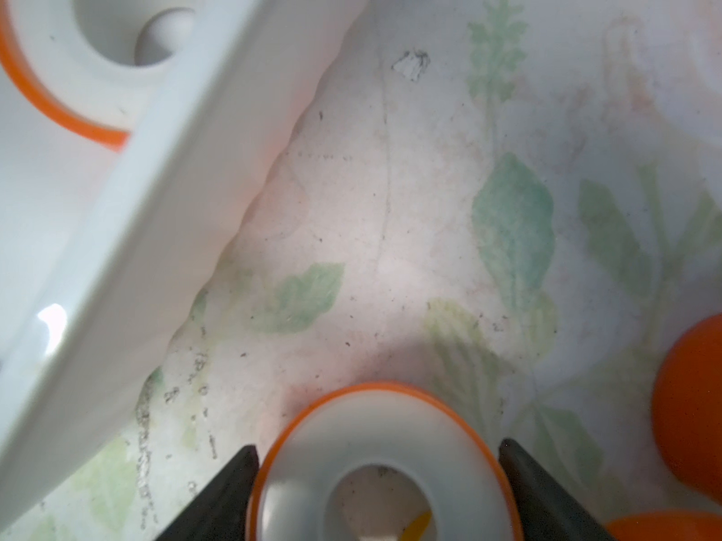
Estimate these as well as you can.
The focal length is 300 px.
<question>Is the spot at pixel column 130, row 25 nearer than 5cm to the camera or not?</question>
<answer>no</answer>
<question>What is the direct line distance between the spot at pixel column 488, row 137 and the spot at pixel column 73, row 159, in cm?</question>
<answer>14.4cm</answer>
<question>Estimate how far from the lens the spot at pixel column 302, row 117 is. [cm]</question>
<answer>10.9cm</answer>
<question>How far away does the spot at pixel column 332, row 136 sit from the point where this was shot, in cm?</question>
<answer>10.9cm</answer>
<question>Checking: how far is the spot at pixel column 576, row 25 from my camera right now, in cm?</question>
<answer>11.1cm</answer>
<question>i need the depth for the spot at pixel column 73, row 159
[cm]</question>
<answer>10.7cm</answer>
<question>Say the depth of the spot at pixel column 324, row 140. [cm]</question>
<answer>10.9cm</answer>
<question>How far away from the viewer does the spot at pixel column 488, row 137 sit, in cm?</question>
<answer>11.1cm</answer>
